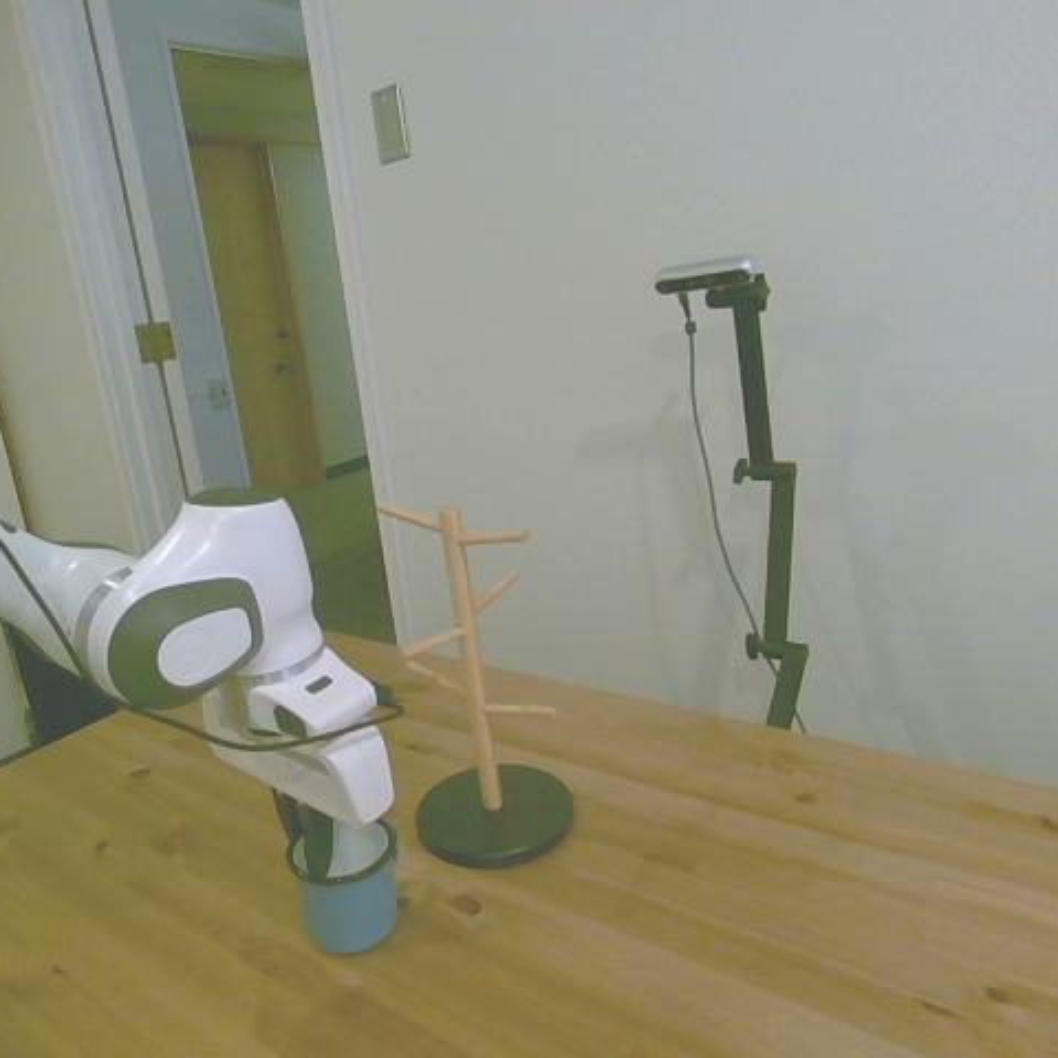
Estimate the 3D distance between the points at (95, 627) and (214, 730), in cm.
21.8
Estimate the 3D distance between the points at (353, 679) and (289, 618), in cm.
7.0
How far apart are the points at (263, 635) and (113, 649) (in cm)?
10.3
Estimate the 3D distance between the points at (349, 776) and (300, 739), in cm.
4.4
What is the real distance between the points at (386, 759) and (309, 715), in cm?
7.3
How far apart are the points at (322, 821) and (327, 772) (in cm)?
8.8
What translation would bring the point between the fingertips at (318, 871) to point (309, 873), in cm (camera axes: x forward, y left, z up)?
-1.2, 0.6, 0.3
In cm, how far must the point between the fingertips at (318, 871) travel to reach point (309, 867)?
1.9
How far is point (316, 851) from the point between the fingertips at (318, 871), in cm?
3.8
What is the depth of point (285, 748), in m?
0.683
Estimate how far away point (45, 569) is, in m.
0.619
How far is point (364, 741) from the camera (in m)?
0.639
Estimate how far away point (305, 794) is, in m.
0.681
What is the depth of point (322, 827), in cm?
72.0
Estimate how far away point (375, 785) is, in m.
0.642
